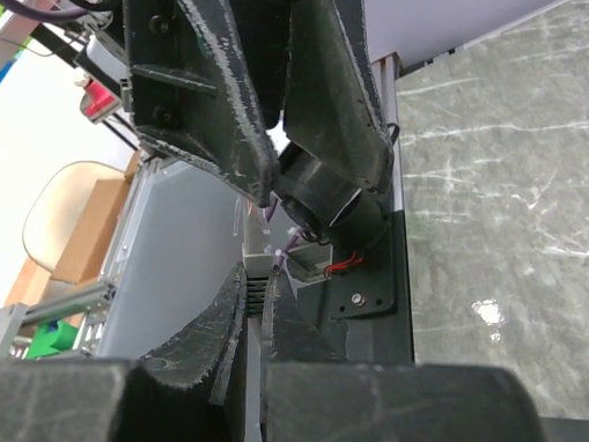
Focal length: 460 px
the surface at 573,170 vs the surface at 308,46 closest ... The surface at 308,46
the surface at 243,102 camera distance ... 11.6 centimeters
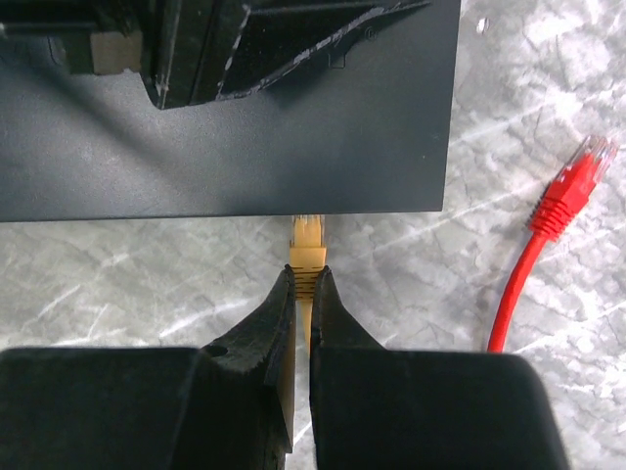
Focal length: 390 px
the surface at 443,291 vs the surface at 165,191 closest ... The surface at 165,191
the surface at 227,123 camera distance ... 12.0 centimeters
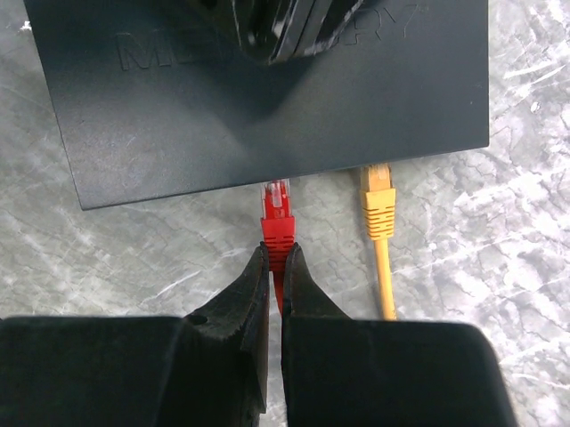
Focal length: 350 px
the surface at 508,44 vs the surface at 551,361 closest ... The surface at 508,44
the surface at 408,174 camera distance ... 16.8 centimeters
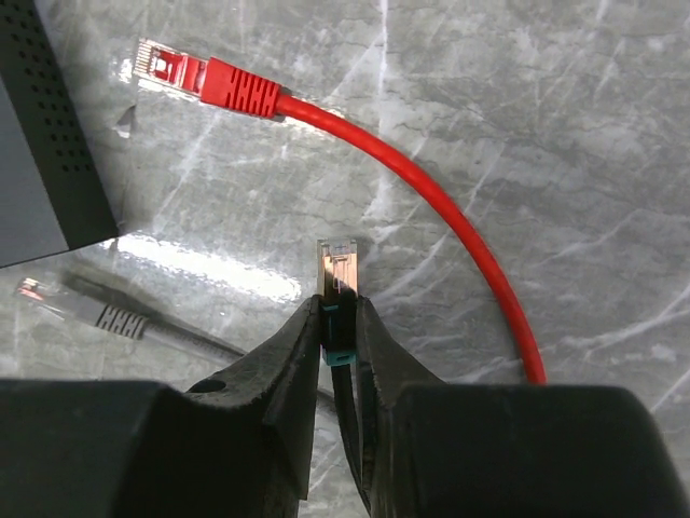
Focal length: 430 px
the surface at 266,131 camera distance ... 14.0 centimeters
